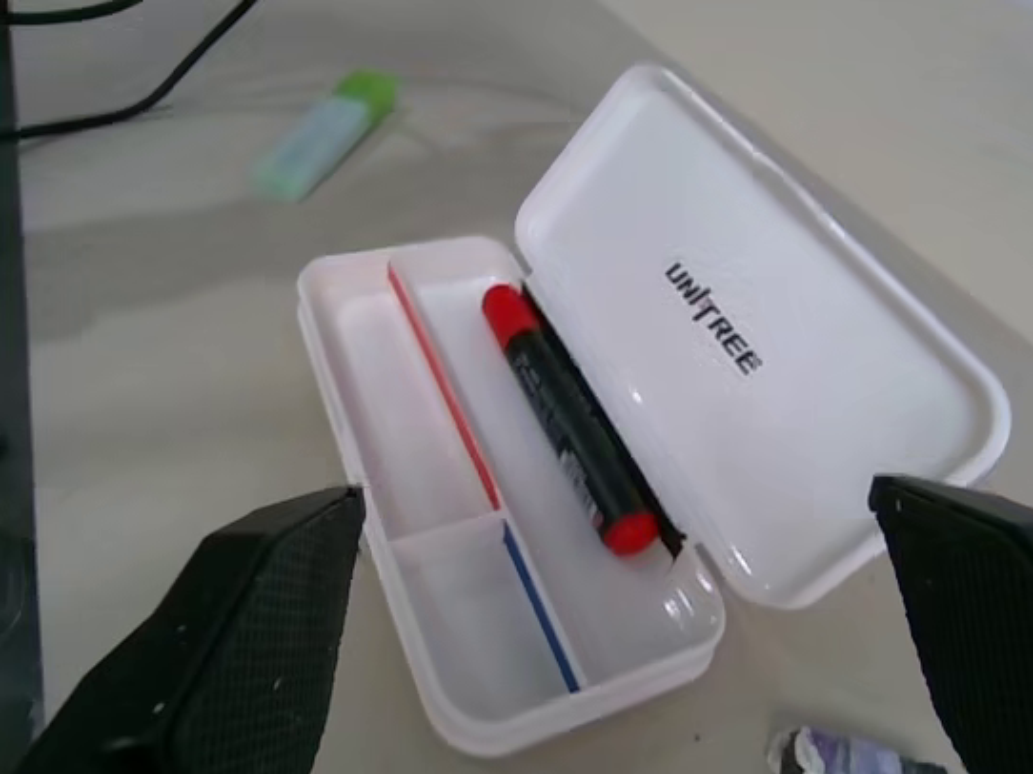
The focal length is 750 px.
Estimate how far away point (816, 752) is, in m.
0.181
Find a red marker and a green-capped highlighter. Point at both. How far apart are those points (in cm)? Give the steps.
Red marker: at (567, 418), depth ~ 24.0 cm
Green-capped highlighter: at (324, 140), depth ~ 37.4 cm
Gap in the image plane ~ 19.0 cm
Depth gap = 37.4 - 24.0 = 13.4 cm
Straight-line distance = sqrt(gap in the image plane**2 + depth gap**2) = sqrt(19.0**2 + 13.4**2) = 23.2 cm
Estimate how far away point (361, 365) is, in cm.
27.5
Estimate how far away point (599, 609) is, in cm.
21.7
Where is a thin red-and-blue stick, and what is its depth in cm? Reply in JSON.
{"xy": [488, 487], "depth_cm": 23.7}
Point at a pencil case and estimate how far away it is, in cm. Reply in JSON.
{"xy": [618, 651], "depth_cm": 20.9}
